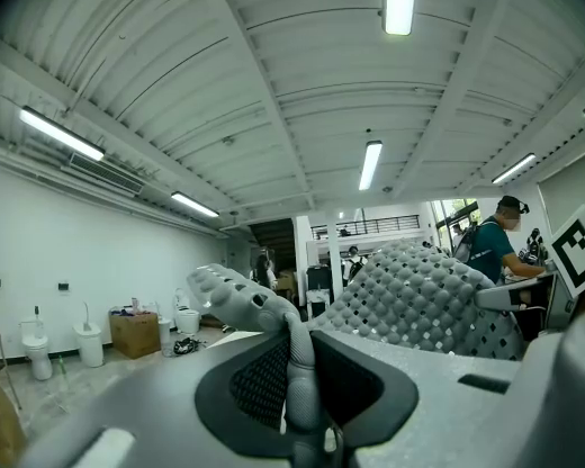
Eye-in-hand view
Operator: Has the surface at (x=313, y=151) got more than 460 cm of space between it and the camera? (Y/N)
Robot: N
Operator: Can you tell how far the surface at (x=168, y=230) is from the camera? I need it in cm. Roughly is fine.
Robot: About 354 cm.
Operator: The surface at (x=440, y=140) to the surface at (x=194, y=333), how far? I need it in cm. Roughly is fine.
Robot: It's about 583 cm.
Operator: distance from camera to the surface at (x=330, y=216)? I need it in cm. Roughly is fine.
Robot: The camera is 398 cm from the surface at (x=330, y=216).
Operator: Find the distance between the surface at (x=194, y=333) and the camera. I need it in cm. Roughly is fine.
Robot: 312 cm.
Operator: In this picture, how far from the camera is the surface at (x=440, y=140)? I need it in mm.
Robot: 1892 mm.
